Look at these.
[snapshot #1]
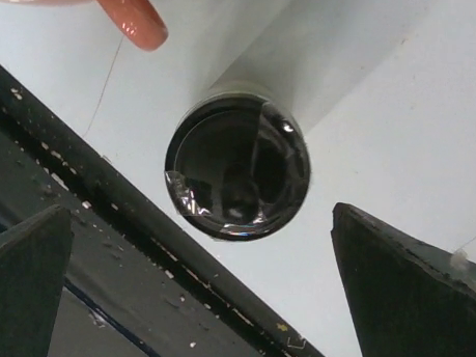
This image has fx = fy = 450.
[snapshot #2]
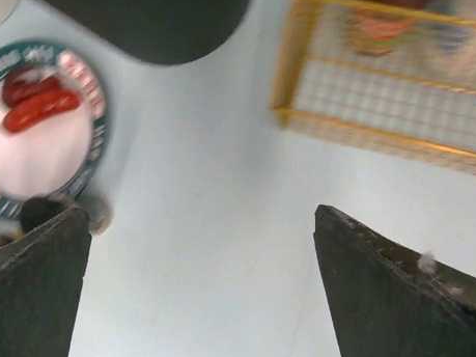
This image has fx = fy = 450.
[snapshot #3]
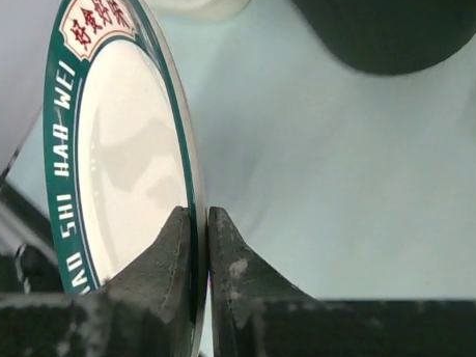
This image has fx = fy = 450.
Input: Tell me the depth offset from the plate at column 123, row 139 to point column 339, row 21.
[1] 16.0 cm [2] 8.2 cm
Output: [1]
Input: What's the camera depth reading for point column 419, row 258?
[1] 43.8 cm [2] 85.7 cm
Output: [1]
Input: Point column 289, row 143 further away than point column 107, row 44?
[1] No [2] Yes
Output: [2]
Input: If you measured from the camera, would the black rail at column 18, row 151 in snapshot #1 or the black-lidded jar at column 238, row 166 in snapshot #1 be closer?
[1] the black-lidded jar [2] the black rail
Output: [1]
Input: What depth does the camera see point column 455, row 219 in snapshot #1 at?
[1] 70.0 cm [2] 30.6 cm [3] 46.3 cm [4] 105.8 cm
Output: [2]
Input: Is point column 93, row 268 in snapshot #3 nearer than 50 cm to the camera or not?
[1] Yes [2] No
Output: [1]
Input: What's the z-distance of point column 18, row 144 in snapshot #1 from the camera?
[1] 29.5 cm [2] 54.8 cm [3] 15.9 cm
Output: [1]
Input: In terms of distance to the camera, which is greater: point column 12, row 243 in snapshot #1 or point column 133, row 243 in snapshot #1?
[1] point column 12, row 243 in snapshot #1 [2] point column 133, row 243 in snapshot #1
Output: [2]
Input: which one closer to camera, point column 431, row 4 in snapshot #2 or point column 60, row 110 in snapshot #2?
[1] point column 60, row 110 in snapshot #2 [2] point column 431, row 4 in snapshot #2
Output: [2]
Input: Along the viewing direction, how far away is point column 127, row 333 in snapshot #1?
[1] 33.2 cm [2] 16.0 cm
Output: [1]
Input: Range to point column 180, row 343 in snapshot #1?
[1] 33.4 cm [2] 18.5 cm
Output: [1]
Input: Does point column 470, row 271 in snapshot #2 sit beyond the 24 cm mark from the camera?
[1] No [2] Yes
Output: [2]
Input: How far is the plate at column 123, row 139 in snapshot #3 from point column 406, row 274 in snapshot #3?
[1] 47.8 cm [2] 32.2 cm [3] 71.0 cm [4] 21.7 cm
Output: [2]
